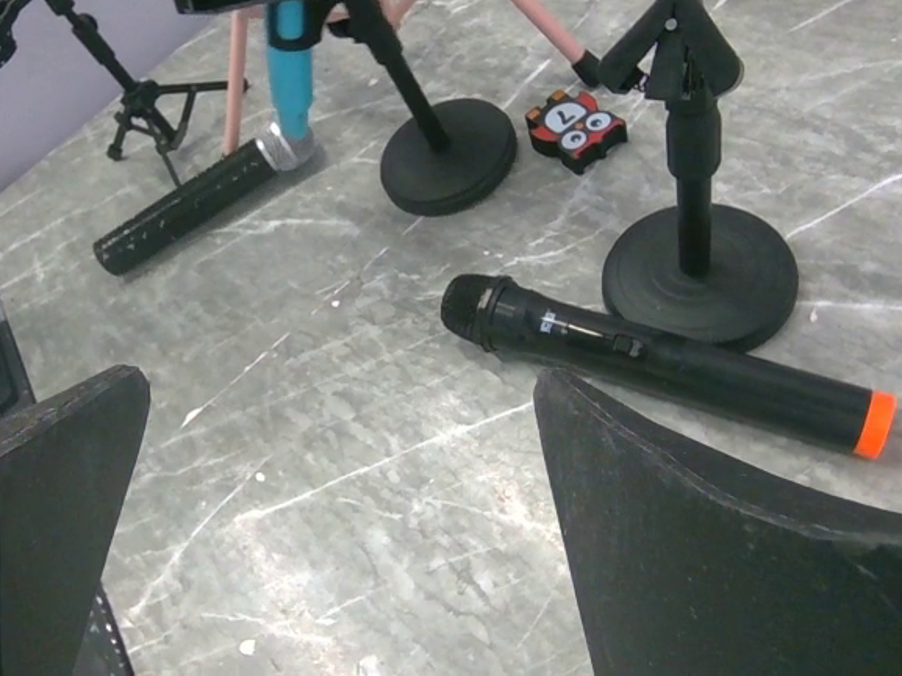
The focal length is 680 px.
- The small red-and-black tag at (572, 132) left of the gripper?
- no
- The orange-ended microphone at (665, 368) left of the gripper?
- no
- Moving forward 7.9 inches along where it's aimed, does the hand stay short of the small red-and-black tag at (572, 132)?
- yes
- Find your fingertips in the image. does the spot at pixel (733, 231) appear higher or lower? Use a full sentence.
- The spot at pixel (733, 231) is higher in the image.
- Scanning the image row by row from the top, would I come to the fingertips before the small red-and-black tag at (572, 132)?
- No.
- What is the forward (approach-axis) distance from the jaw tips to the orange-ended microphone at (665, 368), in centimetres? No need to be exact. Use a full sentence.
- For the fingertips to be even with the orange-ended microphone at (665, 368), the arm must advance 13 centimetres.
